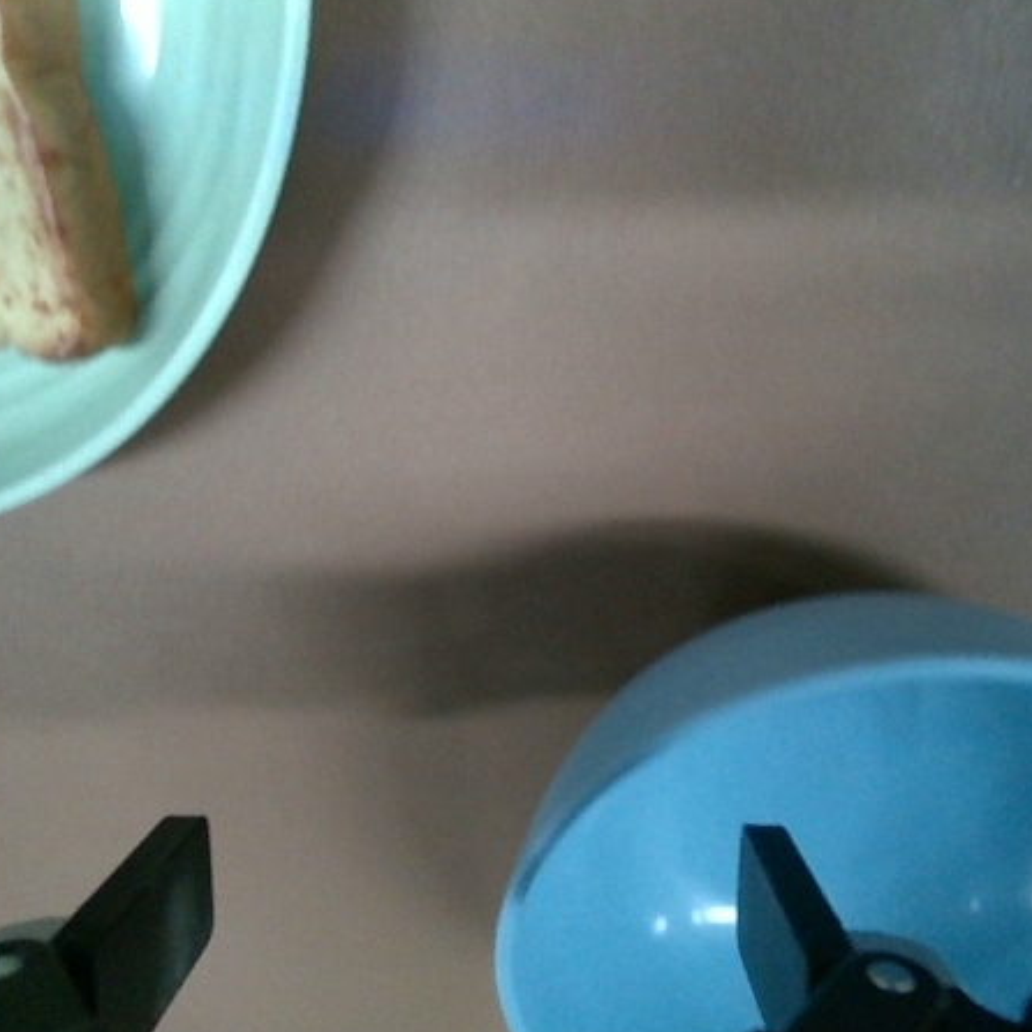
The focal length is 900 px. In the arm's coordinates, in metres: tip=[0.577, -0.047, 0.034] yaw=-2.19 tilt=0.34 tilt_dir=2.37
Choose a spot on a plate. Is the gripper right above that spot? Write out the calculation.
Plate: at (40, 410)
Where the gripper would land: (496, 729)
Gap right in the image ~ -0.079 m
Gap up in the image ~ 0.079 m
Image right, in the arm's axes = (cos(yaw), sin(yaw)) = (cos(-2.19), sin(-2.19)) = (-0.580, -0.814)
Image up, in the arm's axes = (-sin(yaw), cos(yaw)) = (0.814, -0.580)
Move = gap right * image right + gap up * image up = -0.079 * (-0.580, -0.814) + 0.079 * (0.814, -0.580) = (0.110, 0.018) m
Target = tip + move = (0.577, -0.047) + (0.110, 0.018) = (0.687, -0.029) m
Distance to move = sqrt(0.110**2 + 0.018**2) = 0.111 m
Lined up (within 0.02 m)? 0.111 >= 0.02, so no
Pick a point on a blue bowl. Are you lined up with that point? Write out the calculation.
Blue bowl: at (986, 778)
Where the gripper would land: (496, 729)
Gap right in the image ~ 0.108 m
Gap up in the image ~ -0.007 m
Image right, in the arm's axes = (cos(yaw), sin(yaw)) = (cos(-2.19), sin(-2.19)) = (-0.580, -0.814)
Image up, in the arm's axes = (-sin(yaw), cos(yaw)) = (0.814, -0.580)
Move = gap right * image right + gap up * image up = 0.108 * (-0.580, -0.814) + (-0.007) * (0.814, -0.580) = (-0.068, -0.084) m
Target = tip + move = (0.577, -0.047) + (-0.068, -0.084) = (0.509, -0.131) m
Distance to move = sqrt((-0.068)**2 + (-0.084)**2) = 0.108 m
Lined up (within 0.02 m)? 0.108 >= 0.02, so no
